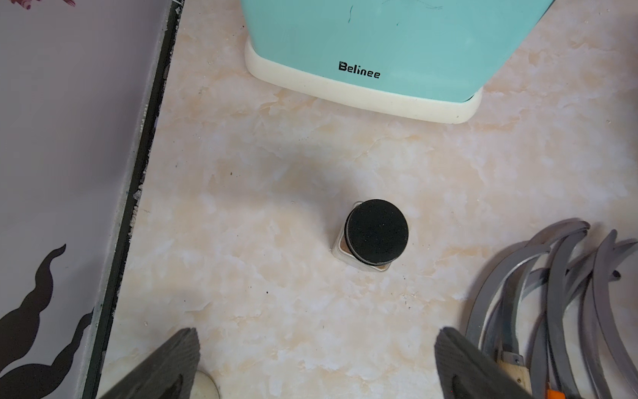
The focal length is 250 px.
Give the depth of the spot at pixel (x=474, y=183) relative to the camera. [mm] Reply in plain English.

From the viewpoint of this photo, the spot at pixel (x=474, y=183) is 294 mm away.

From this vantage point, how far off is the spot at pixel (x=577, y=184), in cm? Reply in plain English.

From where the picture was taken, the spot at pixel (x=577, y=184) is about 29.8 cm away.

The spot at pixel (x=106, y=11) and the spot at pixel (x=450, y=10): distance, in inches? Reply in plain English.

Taking depth into account, the spot at pixel (x=106, y=11) and the spot at pixel (x=450, y=10) are 14.2 in apart.

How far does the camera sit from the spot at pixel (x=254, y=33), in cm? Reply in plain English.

The range from the camera to the spot at pixel (x=254, y=33) is 25.0 cm.

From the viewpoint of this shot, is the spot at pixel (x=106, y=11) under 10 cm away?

No

